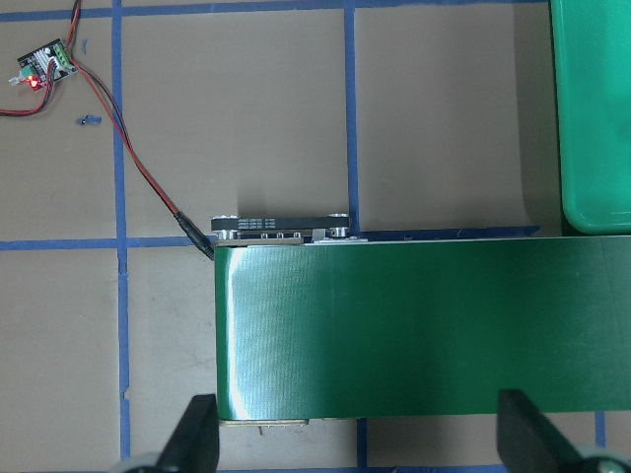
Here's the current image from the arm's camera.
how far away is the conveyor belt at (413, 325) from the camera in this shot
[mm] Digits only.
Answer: 392
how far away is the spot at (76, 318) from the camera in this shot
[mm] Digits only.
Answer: 469
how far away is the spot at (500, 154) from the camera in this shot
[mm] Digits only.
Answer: 464
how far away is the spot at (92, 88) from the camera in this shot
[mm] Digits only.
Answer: 472
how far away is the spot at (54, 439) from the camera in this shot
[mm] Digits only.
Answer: 468
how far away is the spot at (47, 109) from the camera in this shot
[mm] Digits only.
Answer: 473
